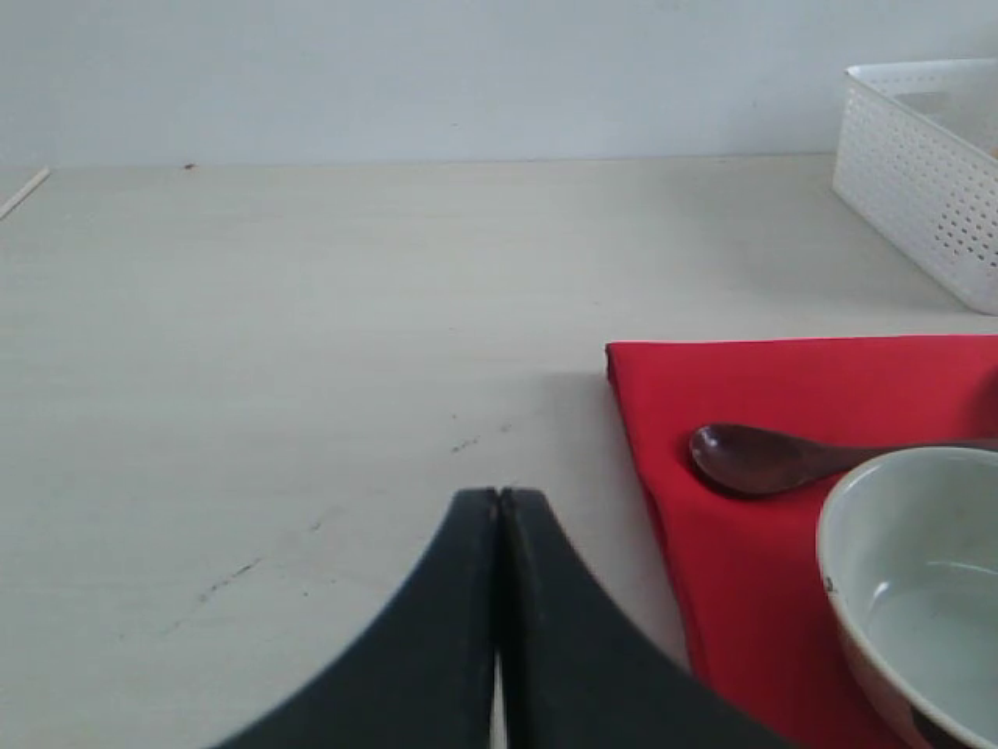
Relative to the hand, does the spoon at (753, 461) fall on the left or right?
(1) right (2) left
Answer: 1
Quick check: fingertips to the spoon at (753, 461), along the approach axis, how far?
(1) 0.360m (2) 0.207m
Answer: 2
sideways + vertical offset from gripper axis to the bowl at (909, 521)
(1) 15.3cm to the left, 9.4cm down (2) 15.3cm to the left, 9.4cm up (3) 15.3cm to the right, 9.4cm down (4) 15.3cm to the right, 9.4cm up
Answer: 3
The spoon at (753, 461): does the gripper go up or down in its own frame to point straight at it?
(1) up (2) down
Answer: 2
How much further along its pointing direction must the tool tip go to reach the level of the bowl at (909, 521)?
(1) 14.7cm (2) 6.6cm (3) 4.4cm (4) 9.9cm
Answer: 1
